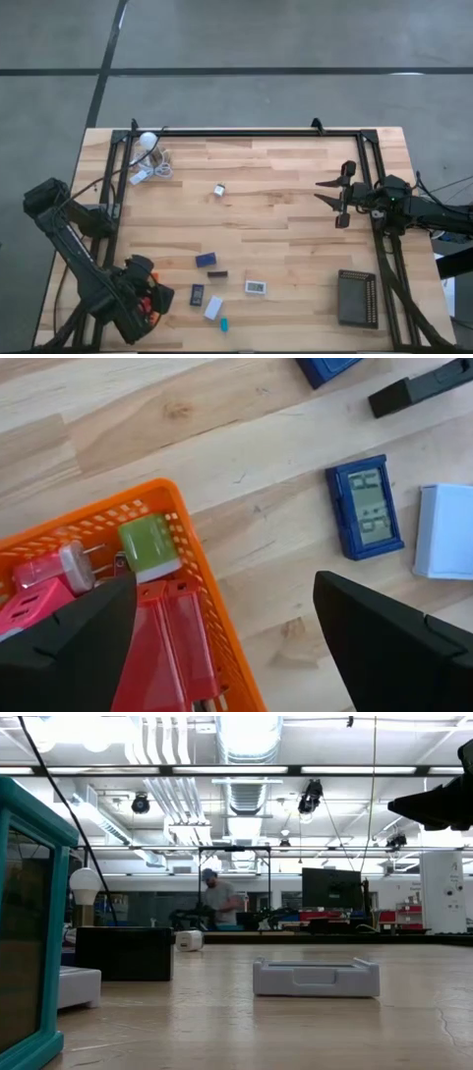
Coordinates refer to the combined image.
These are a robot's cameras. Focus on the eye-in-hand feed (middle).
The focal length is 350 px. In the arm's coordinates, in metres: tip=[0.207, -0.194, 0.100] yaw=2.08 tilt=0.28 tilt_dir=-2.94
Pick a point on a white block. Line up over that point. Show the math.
White block: pixel (448, 529)
Where the gripper would land: (210, 554)
Offset right in the image ≈ 0.157 m
Offset up in the image ≈ 0.005 m
Image right, in the arm's axes = (cos(yaw), sin(yaw)) = (cos(2.08), sin(2.08)) = (-0.487, 0.873)
Image up, in the arm's axes = (-sin(yaw), cos(yaw)) = (-0.873, -0.487)
Move = offset right · image right + offset up · image up = 0.157 · (-0.487, 0.873) + 0.005 · (-0.873, -0.487) = (-0.081, 0.135) m
Target = tip + move = (0.207, -0.194) + (-0.081, 0.135) = (0.126, -0.059) m
Length of the move = √((-0.081)² + 0.135²) = 0.157 m
Lined up to begin with (within 0.02 m)? 0.157 ≥ 0.02, so no
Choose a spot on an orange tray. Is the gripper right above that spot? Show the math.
Orange tray: pixel (66, 526)
Where the gripper would land: (210, 554)
Offset right in the image ≈ -0.067 m
Offset up in the image ≈ 0.014 m
Image right, in the arm's axes = (cos(yaw), sin(yaw)) = (cos(2.08), sin(2.08)) = (-0.487, 0.873)
Image up, in the arm's axes = (-sin(yaw), cos(yaw)) = (-0.873, -0.487)
Move = offset right · image right + offset up · image up = -0.067 · (-0.487, 0.873) + 0.014 · (-0.873, -0.487) = (0.020, -0.065) m
Target = tip + move = (0.207, -0.194) + (0.020, -0.065) = (0.227, -0.259) m
Length of the move = √(0.020² + (-0.065)²) = 0.068 m
Lined up (within 0.02 m)? 0.068 ≥ 0.02, so no
